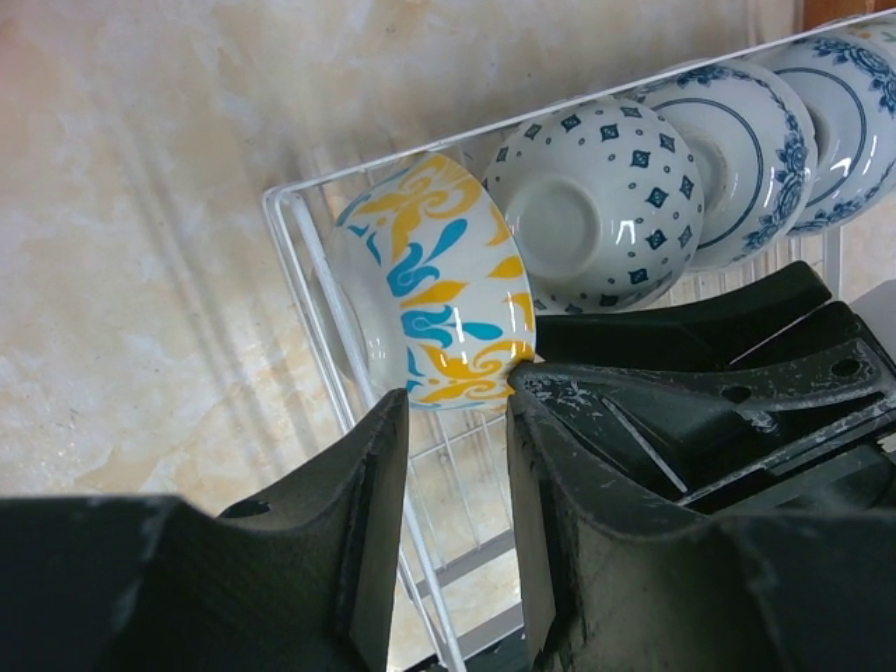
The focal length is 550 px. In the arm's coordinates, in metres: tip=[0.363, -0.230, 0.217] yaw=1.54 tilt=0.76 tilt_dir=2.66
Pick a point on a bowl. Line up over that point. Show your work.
Bowl: at (422, 248)
Where the gripper would land: (396, 357)
Gap right in the picture ≈ 0.010 m
Gap up in the picture ≈ 0.040 m
Picture right, in the arm's axes = (cos(yaw), sin(yaw)) = (cos(1.54), sin(1.54)) = (0.031, 1.000)
Picture up, in the arm's axes = (-sin(yaw), cos(yaw)) = (-1.000, 0.031)
Move = gap right × picture right + gap up × picture up = 0.010 × (0.031, 1.000) + 0.040 × (-1.000, 0.031) = (-0.040, 0.011) m
Target = tip + move = (0.363, -0.230) + (-0.040, 0.011) = (0.323, -0.219) m
Length of the move = √((-0.040)² + 0.011²) = 0.041 m
Already lined up (within 0.02 m)? 0.041 ≥ 0.02, so no
